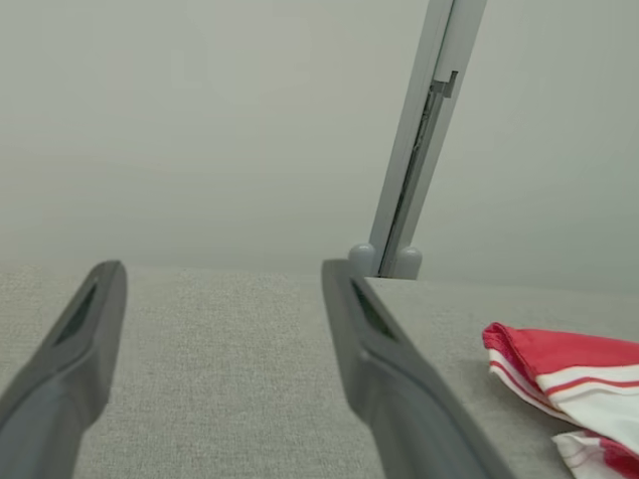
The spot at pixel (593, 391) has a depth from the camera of 11 inches.
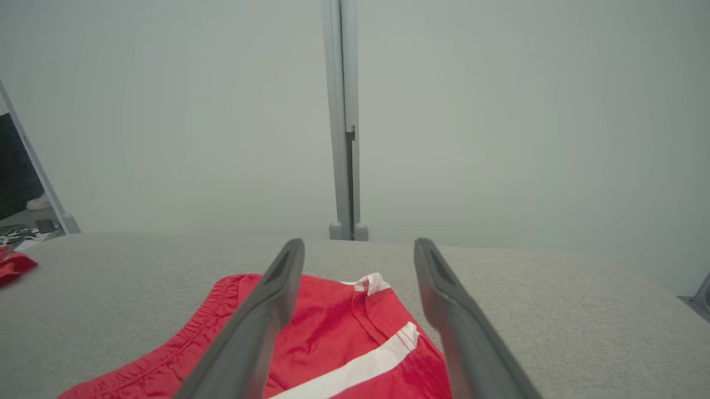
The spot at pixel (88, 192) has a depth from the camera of 34 inches.
